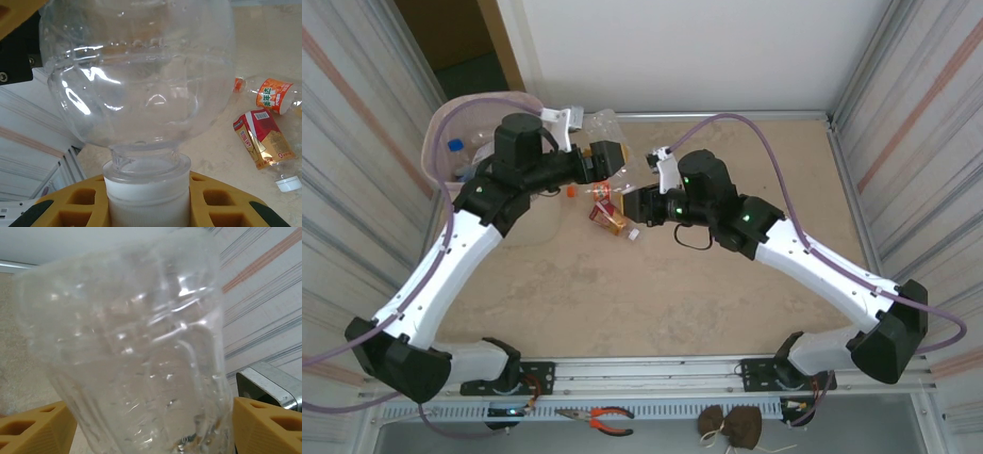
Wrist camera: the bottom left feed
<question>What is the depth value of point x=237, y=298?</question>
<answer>Around 68 cm.</answer>
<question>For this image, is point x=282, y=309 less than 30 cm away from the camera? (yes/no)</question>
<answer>No.</answer>
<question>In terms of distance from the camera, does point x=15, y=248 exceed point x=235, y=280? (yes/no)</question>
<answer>No.</answer>
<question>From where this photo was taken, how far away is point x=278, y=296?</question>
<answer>Around 60 cm.</answer>
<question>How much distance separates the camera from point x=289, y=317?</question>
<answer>Around 59 cm.</answer>
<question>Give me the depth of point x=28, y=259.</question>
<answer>Around 56 cm.</answer>
